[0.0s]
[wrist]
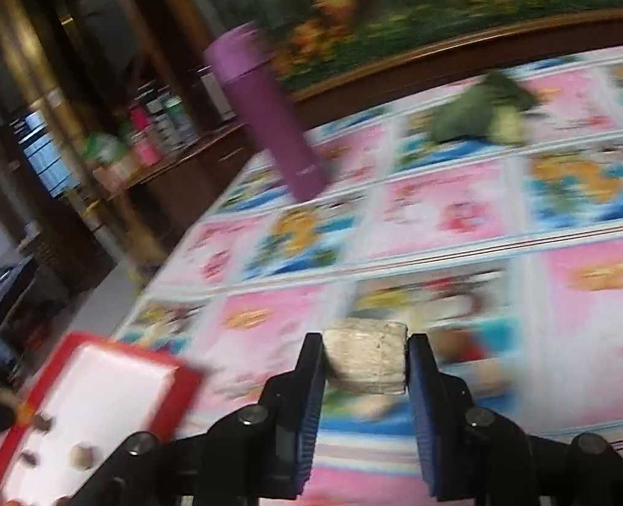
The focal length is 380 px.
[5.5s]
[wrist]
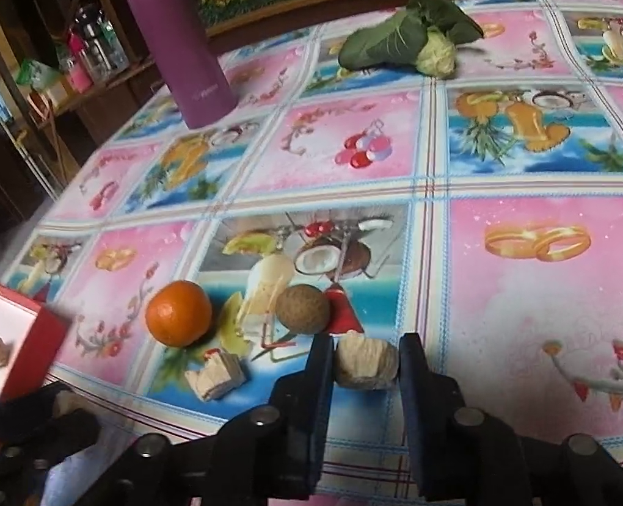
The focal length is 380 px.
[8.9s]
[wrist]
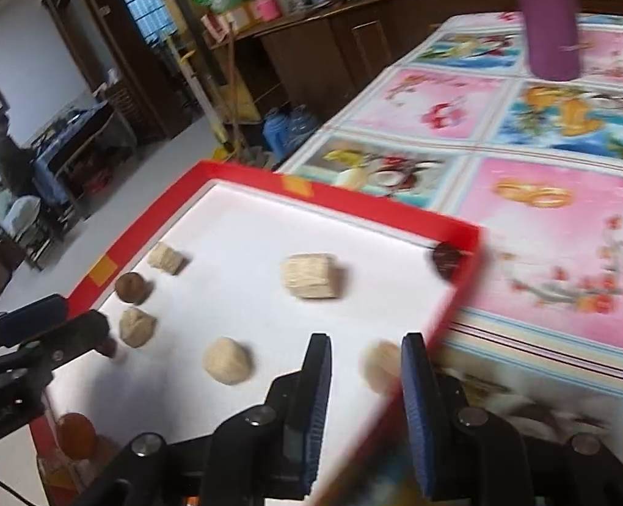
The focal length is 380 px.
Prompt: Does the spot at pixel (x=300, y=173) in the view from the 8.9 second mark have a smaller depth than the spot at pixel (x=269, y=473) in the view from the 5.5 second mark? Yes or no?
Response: no

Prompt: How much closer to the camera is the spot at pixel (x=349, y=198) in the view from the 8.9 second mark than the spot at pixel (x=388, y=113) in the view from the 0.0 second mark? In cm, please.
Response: 28.5cm

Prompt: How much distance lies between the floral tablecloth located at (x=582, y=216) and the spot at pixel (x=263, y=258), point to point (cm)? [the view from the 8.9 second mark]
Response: 20.6cm

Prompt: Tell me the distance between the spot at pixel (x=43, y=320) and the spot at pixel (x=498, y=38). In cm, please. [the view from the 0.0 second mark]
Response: 453.5cm

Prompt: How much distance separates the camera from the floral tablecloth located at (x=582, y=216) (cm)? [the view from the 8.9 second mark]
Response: 18.0cm

